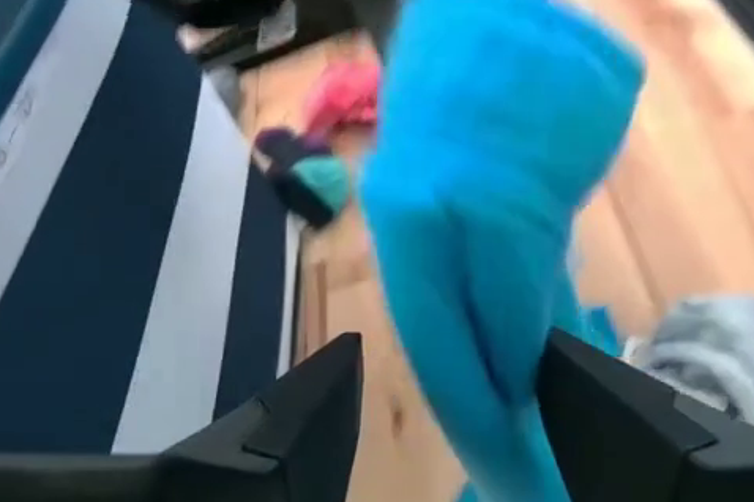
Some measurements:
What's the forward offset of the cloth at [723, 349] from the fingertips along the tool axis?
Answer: 13.1 cm
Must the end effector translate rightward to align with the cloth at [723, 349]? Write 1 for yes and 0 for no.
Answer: 1
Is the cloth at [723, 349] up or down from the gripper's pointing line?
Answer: down
